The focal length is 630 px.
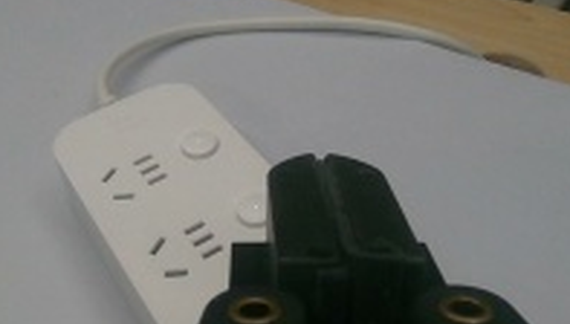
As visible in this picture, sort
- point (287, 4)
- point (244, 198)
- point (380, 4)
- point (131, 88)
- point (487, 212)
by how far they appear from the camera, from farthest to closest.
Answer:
point (380, 4), point (287, 4), point (131, 88), point (487, 212), point (244, 198)

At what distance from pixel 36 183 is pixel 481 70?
0.751ft

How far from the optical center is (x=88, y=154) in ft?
0.811

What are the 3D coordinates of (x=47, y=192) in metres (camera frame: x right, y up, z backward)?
(-0.106, -0.014, -0.276)

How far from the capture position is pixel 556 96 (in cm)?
31.9

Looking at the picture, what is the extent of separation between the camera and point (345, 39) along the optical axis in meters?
0.358

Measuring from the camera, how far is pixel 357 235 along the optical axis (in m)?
0.077

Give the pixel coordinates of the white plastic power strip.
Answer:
(175, 235)

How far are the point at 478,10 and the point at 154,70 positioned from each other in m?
0.210

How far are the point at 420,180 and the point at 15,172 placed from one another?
18.4 centimetres

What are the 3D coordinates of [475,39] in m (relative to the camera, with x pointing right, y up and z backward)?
(0.113, 0.073, -0.382)

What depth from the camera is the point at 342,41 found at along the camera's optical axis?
0.355 m

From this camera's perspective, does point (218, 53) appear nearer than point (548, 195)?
No

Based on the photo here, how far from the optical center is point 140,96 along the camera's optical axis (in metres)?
0.273

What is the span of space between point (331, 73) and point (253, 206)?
5.12 inches

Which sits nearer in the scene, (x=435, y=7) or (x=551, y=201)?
(x=551, y=201)

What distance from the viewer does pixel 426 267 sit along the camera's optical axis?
0.075 m

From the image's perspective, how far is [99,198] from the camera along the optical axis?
0.232 meters
